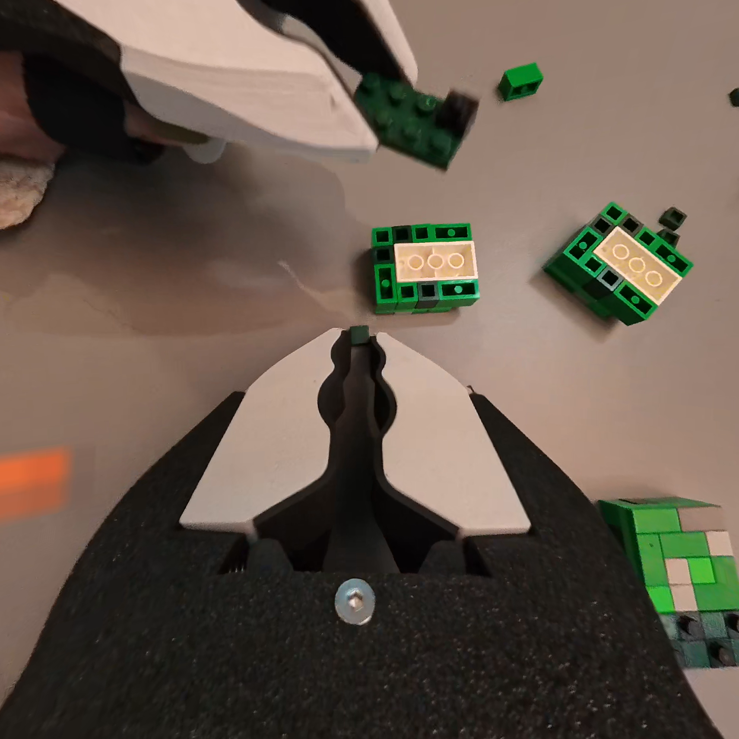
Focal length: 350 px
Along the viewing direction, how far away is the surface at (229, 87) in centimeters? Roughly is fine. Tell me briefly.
It's roughly 7cm from the lens.
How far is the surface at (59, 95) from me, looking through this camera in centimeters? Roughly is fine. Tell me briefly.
About 8cm from the camera.
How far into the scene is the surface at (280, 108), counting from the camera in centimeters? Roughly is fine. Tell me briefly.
It's 8cm away.
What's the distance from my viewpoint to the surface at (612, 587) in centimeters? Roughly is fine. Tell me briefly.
It's about 6cm away.
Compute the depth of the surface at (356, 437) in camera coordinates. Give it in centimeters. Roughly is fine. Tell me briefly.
I'd say 14cm.
